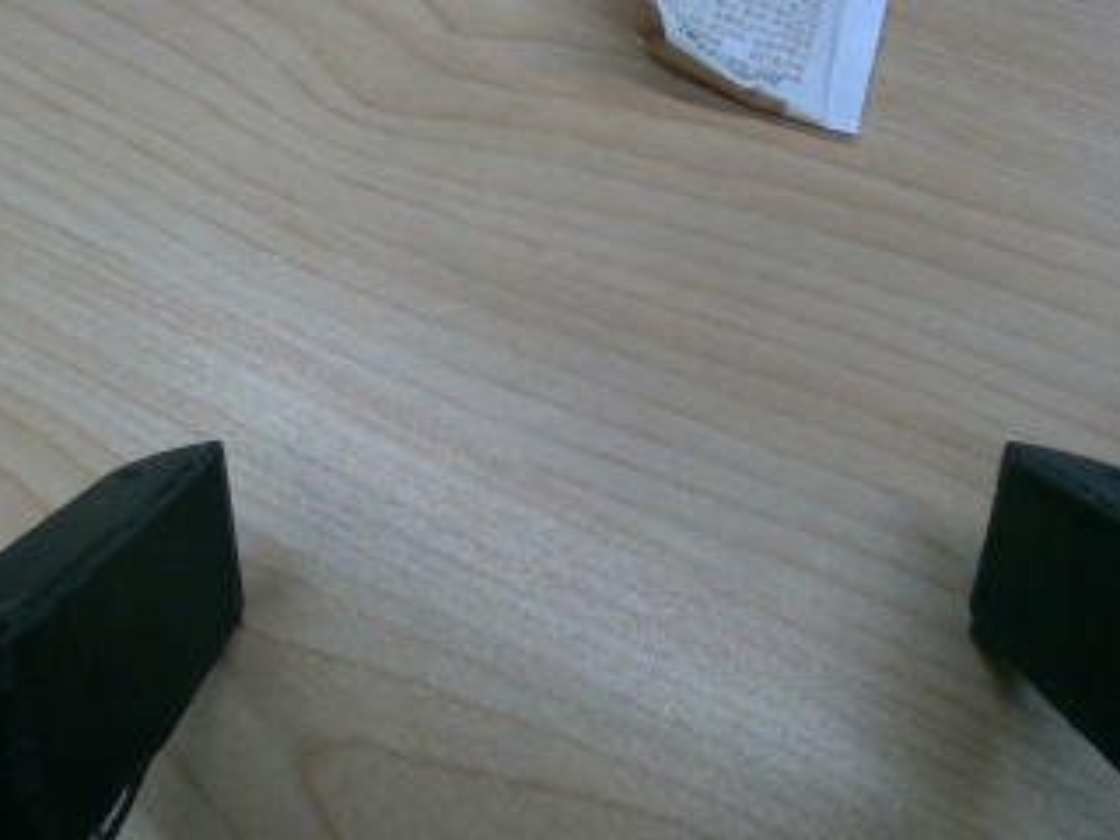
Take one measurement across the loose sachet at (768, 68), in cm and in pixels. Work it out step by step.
True size ≈ 3.7 cm
Edges: (673, 68), (873, 68)
Size in pixels = 873 - 673 = 200 px
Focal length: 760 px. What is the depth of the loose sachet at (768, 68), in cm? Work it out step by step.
Depth = focal length * true size / size in pixels = 760 * 3.7 / 200 = 14.1 cm
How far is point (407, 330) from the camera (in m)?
0.115
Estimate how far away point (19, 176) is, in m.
0.130
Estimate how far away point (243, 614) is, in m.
0.097
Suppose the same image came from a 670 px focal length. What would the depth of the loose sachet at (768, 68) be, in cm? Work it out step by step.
Depth = focal length * true size / size in pixels = 670 * 3.7 / 200 = 12.4 cm
